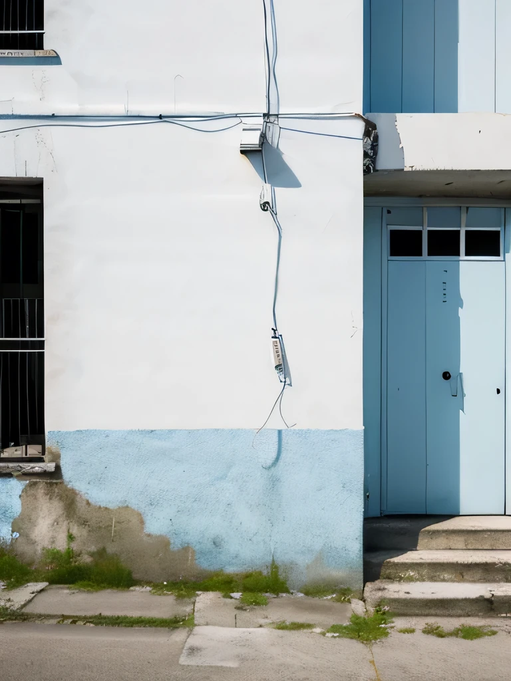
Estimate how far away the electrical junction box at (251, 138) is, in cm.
446.9
